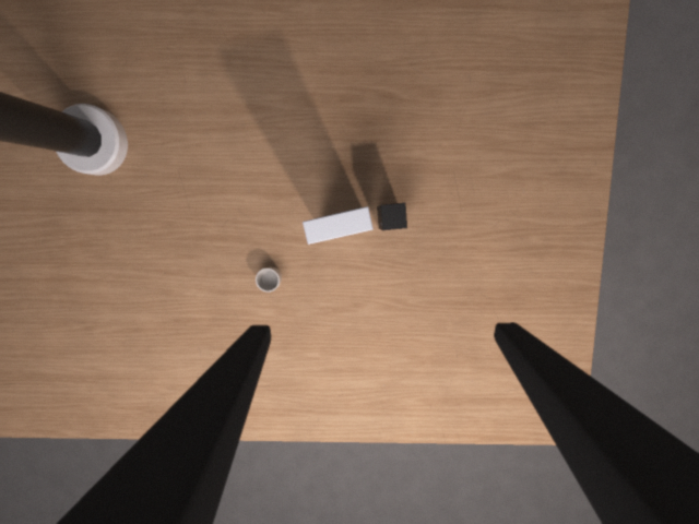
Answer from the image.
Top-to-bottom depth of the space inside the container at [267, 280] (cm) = 2.1
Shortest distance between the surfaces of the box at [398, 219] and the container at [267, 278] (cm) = 15.2
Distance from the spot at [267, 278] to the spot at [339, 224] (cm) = 20.8
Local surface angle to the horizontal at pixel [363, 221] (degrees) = 0
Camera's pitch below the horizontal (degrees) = 82
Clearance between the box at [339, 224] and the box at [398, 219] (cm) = 1.6
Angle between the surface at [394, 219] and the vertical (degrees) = 90
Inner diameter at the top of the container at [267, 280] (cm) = 2.9
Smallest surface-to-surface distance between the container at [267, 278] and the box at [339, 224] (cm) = 8.0
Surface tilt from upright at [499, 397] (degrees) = 90
